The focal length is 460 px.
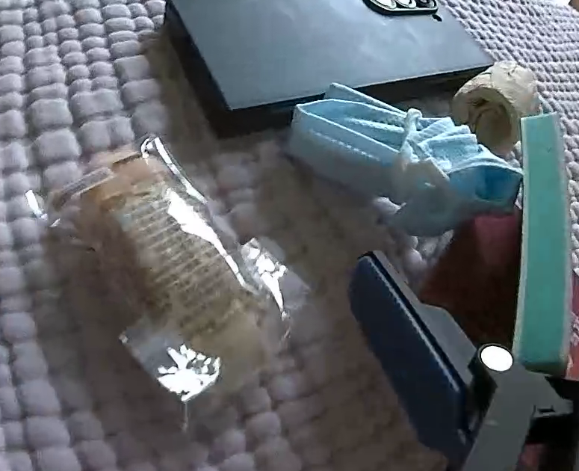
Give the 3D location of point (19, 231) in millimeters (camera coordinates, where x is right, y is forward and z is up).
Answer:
(-77, 118, -1)

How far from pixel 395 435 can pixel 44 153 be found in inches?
5.62

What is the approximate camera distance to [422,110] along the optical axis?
0.650ft

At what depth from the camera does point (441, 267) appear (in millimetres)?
135

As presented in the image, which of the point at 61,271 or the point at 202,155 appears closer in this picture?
the point at 61,271

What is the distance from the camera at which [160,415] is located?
112mm

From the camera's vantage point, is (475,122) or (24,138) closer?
(24,138)

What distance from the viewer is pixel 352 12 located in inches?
7.68

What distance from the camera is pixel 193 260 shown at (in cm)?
11.3

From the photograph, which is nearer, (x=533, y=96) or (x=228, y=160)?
(x=228, y=160)

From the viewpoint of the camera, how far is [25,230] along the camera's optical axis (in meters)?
0.118

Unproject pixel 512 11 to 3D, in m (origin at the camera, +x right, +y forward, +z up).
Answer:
(0.184, 0.297, 0.155)

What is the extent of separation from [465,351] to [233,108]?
105 mm

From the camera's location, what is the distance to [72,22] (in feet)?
0.523

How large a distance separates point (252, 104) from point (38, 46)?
0.293 feet

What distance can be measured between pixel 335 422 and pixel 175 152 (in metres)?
0.100

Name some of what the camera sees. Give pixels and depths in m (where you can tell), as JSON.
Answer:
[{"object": "black flat box", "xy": [315, 48], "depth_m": 0.174}, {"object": "blue face mask", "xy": [400, 161], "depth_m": 0.131}, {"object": "beige roll", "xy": [494, 102], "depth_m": 0.181}, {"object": "clear plastic wrapper", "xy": [175, 273]}]

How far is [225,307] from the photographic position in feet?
0.370
